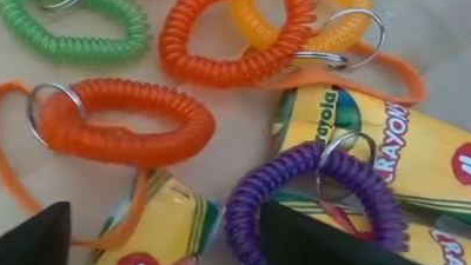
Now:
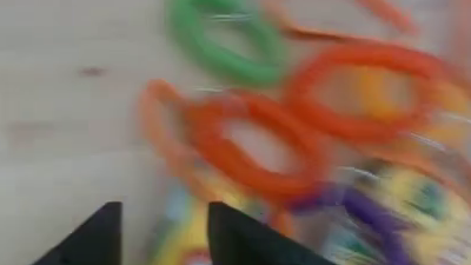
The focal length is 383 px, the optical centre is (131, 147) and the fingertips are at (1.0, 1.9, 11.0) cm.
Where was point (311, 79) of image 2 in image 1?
[179, 31]
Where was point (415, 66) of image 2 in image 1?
out of view
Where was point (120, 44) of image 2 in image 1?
out of view
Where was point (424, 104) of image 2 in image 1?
[306, 13]
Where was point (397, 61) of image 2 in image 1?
out of view
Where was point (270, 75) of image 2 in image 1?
[133, 45]
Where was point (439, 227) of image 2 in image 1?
[358, 138]
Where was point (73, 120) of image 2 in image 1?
out of view
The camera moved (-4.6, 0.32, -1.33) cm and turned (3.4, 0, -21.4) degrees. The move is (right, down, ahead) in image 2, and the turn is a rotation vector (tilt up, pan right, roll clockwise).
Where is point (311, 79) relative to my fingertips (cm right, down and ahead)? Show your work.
Match in image 1: (179, 31)
Lens distortion: small
With the camera's turn undone = (179, 31) rotated by (-3.4, 0, 21.4) degrees = (213, 80)
Shift in x = 213 - 311 = -98 px
Pixels from centre = 213 - 131 = 82 px
Depth = (focal length × move right - pixels from centre × move ahead) / shift = (383 × (-4.6) - 82 × (-1.33)) / (-98) = (-1761.8 - (-109.06)) / (-98) = -1652.74 / (-98) = 16.9 cm
Right of the camera = (x - centre x) × depth / focal length = (311 - 131) × 16.9 / 383 = 7.9 cm
Down from the camera = (y - centre y) × depth / focal length = (79 - 147) × 16.9 / 383 = -3.0 cm
From the fingertips = (right, down, depth) - fingertips = (7.9, -3.0, 16.9) - (1.0, 1.9, 11.0) = (6.9, -4.9, 5.9) cm
If I closed now, would that point be between the fingertips? no
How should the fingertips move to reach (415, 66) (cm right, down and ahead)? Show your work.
Match in image 1: out of view, so can't triangulate
Depth by eye ≈ 17.2 cm
Right of the camera ≈ 12.9 cm
Down from the camera ≈ -3.7 cm
From the fingertips = (right, down, depth) - fingertips = (12.9, -3.7, 17.2) - (1.0, 1.9, 11.0) = (11.9, -5.6, 6.2) cm
If I closed now, would that point be between the fingertips? no
